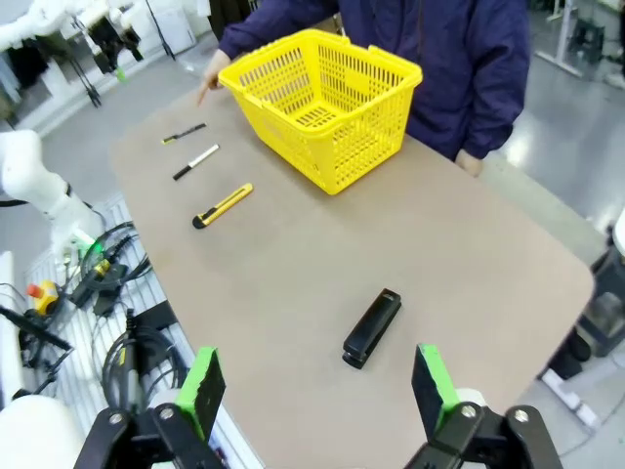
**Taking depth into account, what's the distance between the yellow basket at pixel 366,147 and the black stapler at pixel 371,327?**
About 12.5 inches.

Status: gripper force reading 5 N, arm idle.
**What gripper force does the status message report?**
5 N

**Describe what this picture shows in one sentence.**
A robot gripper faces a tan table holding a yellow basket, a black stapler, a box cutter and some pen-like items, with a person in a dark blue jacket standing behind it.

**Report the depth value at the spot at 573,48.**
About 97.3 inches.

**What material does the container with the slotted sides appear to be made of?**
It appears to be made of plastic.

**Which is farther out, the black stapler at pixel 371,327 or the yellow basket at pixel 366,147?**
The yellow basket.

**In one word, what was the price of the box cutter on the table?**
Unknown

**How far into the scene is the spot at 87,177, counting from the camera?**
About 99.2 inches.

